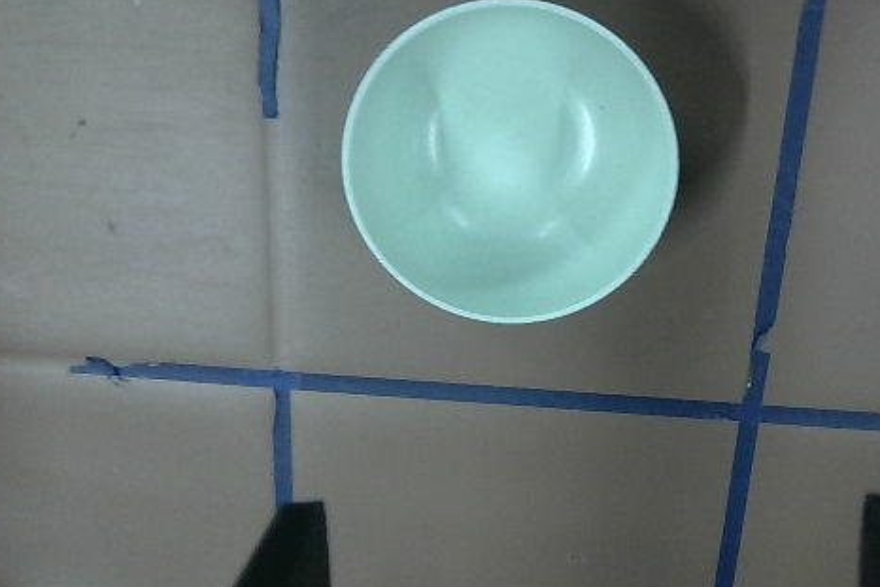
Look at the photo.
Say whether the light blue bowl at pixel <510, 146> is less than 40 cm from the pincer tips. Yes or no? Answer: Yes
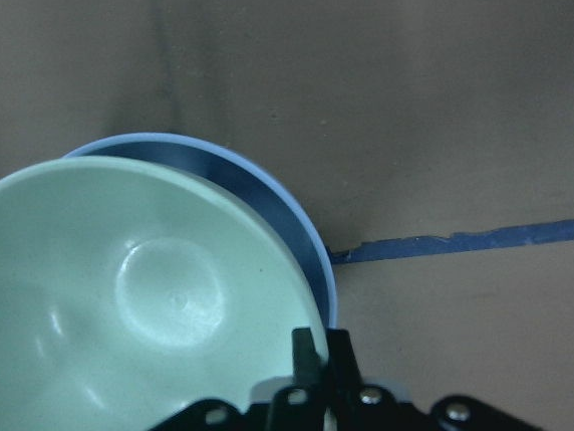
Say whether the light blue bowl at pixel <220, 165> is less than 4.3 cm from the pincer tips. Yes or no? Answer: No
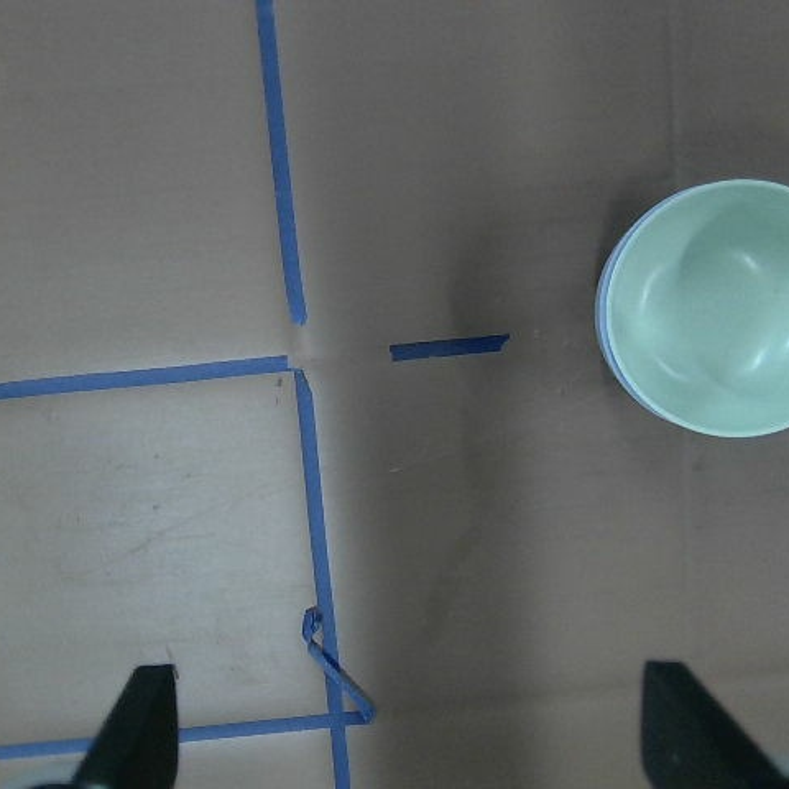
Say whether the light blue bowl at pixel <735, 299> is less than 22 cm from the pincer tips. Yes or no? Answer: No
